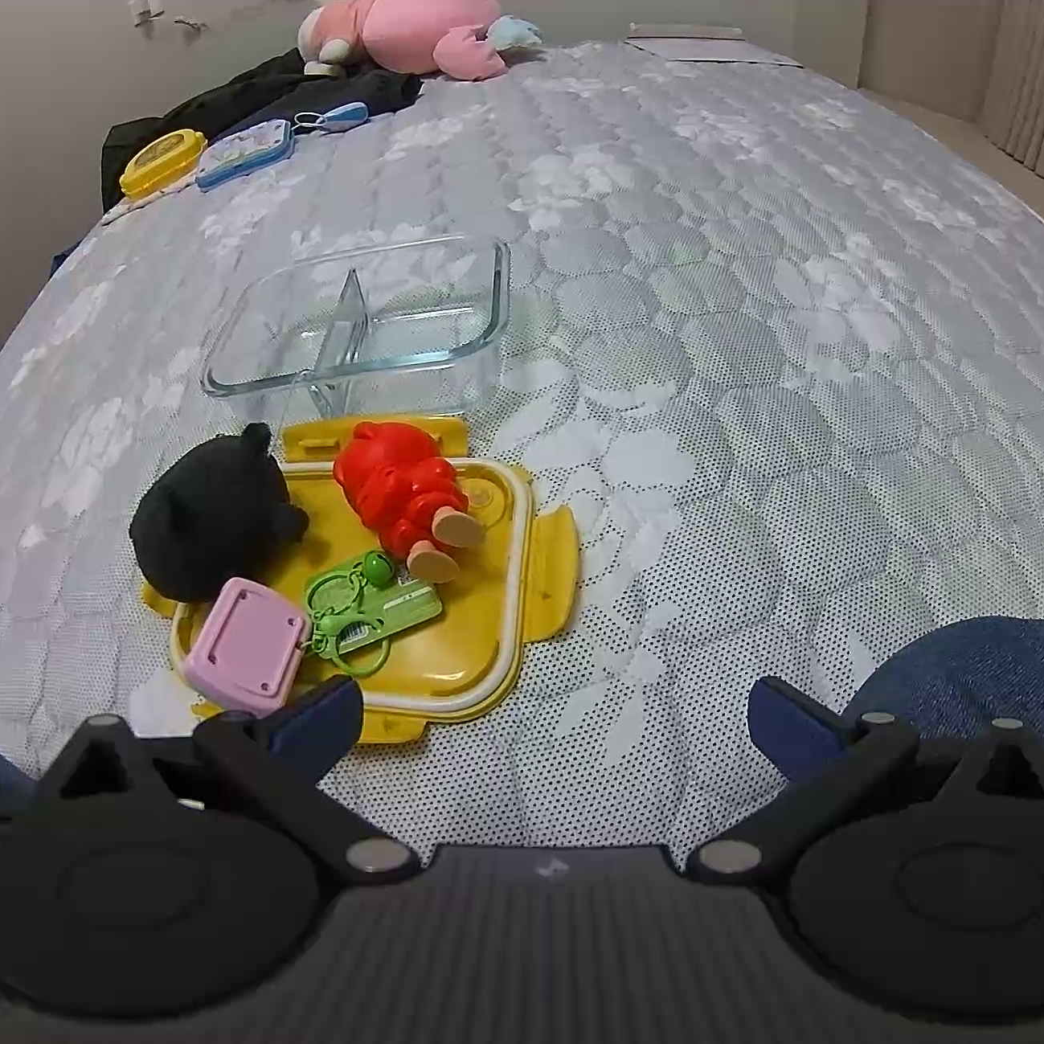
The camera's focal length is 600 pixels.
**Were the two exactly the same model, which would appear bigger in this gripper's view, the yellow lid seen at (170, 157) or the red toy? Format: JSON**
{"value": "the red toy"}

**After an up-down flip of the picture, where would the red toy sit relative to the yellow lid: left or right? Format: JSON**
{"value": "right"}

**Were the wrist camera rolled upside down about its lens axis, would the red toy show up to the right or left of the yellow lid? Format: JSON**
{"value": "left"}

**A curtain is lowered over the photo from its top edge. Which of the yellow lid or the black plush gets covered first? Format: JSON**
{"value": "the yellow lid"}

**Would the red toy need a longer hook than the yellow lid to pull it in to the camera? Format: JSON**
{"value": "no"}

